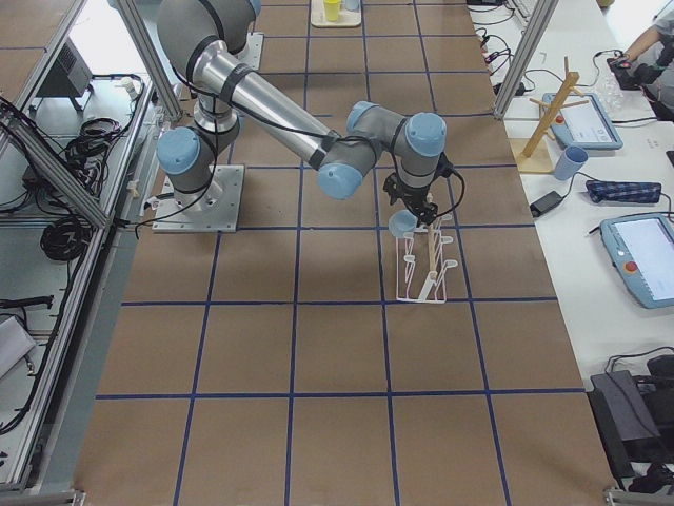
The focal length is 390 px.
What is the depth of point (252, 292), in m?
1.082
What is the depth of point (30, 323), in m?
1.697
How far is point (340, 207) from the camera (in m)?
1.221
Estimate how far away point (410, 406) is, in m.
0.931
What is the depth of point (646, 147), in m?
1.438
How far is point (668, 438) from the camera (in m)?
0.895
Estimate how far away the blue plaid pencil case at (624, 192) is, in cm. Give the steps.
Edge pixels: (588, 192), (659, 192)
Physical size ≈ 23.0 cm
Apparent size = 659 − 588 = 71 px
Distance from the camera = focal length × physical size / apparent size = 390 × 23.0 / 71 = 126.3 cm
